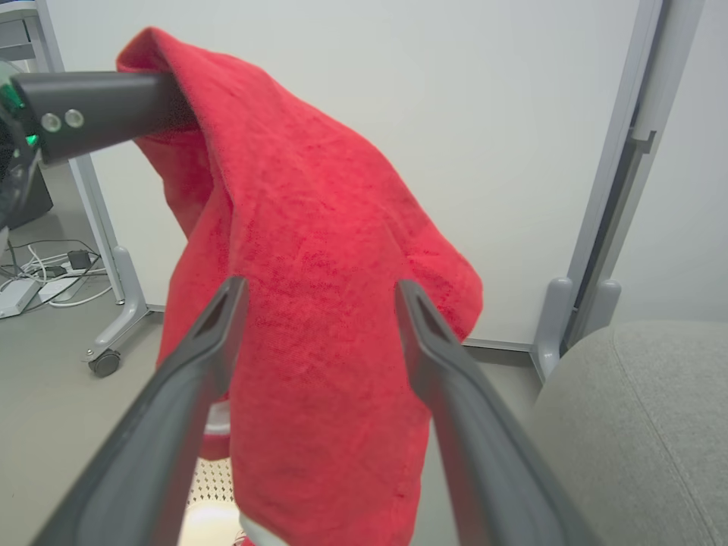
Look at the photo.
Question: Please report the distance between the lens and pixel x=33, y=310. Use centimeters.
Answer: 99.1 centimeters

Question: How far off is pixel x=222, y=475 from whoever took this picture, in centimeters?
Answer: 51.3 centimeters

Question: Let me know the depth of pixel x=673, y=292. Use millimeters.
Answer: 699 millimeters

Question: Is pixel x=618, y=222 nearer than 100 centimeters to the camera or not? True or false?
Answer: true

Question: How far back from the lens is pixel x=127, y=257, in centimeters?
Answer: 82.8 centimeters

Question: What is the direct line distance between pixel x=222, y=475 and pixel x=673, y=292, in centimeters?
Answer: 81.9 centimeters

